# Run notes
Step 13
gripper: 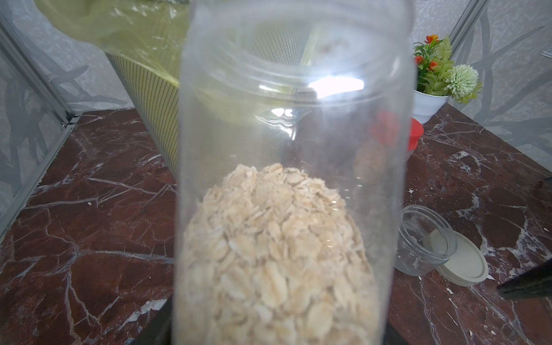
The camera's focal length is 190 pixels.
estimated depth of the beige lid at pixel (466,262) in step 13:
300 mm
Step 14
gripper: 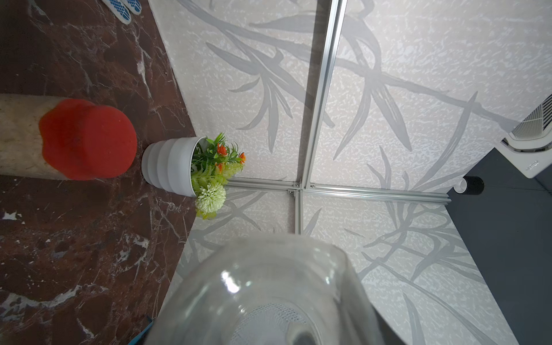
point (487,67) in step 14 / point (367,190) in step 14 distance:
459 mm
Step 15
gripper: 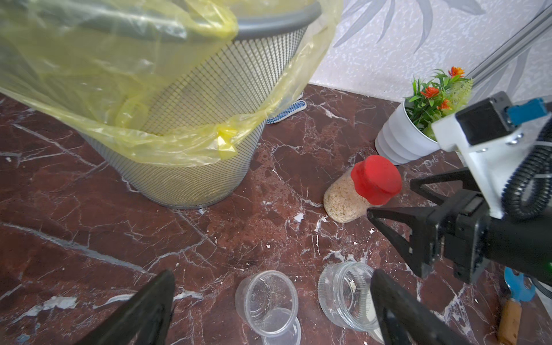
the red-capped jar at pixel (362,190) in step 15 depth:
289 mm
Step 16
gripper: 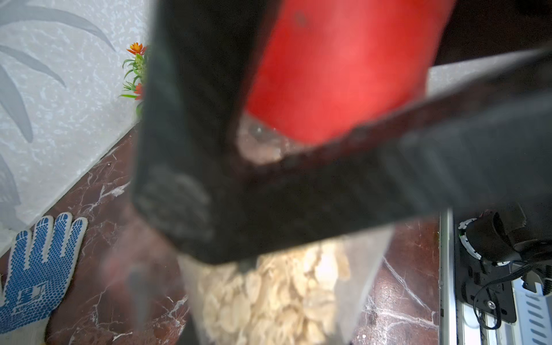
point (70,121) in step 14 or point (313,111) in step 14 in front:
Point (70,121) in step 14
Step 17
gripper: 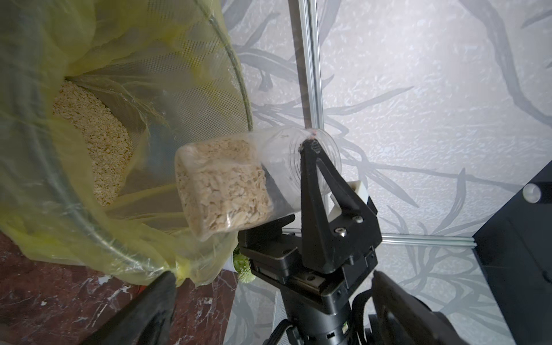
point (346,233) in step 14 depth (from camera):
693 mm
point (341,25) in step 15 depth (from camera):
474 mm
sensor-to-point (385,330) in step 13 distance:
65 mm
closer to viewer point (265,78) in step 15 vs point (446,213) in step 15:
Point (265,78) in step 15
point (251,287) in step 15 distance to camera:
191 mm
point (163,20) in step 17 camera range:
213 mm
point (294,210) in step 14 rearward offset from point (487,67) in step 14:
277 mm
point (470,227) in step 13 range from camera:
359 mm
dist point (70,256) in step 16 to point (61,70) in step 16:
328 mm
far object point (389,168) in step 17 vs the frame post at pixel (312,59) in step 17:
Point (389,168) in step 17
